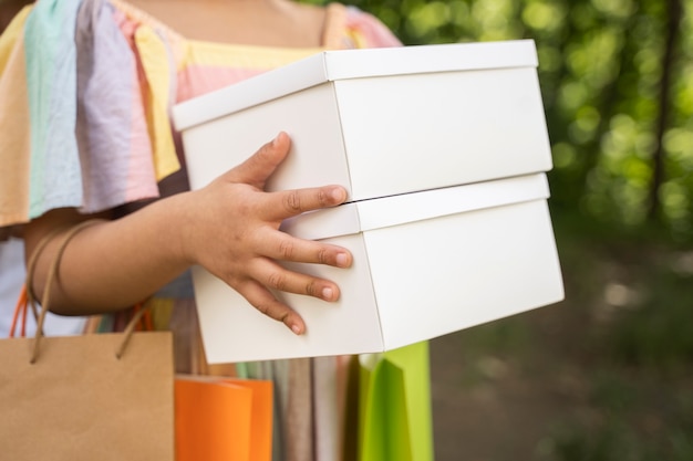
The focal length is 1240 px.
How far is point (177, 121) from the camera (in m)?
0.865
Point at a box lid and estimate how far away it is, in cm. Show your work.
Location: (352, 70)
Opposite edges: (173, 109), (531, 40)
Apparent span = √((531 - 173)² + (109 - 40)²) = 365 px
Physical span ≈ 23.4 cm
Distance from the camera = focal length · physical span / apparent span = 1240 · 23.4 / 365 = 79.5 cm
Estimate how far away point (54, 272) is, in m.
0.841
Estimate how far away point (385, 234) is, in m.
0.763
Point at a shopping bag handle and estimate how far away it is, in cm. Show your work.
Location: (50, 286)
Opposite edges: (37, 245), (117, 358)
Apparent span = √((117 - 37)² + (358 - 245)²) = 138 px
Physical span ≈ 9.2 cm
Distance from the camera = focal length · physical span / apparent span = 1240 · 9.2 / 138 = 82.7 cm
